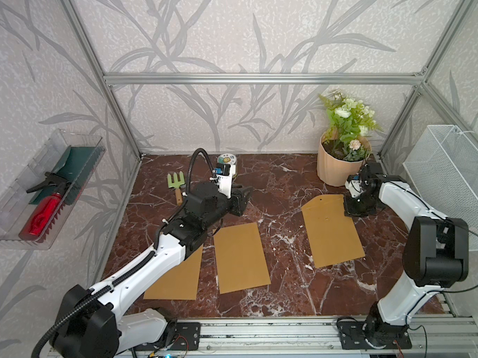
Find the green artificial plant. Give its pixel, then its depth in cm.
(351, 122), 92.8 cm
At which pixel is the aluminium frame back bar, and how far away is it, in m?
(417, 78), 0.953 m
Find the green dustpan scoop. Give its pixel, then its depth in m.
(78, 158), 0.770 m
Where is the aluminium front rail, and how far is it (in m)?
(433, 338), 0.754 m
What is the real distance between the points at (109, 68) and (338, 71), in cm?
84.8
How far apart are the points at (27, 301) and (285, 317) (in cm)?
70.9
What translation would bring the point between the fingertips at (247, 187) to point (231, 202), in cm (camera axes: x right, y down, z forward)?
-4.2, 3.5, -8.6
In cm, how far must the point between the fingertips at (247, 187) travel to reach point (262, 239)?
26.7
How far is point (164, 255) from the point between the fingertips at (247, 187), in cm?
33.1
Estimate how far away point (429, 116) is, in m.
0.97
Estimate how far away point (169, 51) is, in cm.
90.3
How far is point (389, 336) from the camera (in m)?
0.69
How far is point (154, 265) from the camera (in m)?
0.50
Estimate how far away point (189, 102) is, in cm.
106.0
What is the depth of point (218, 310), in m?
0.80
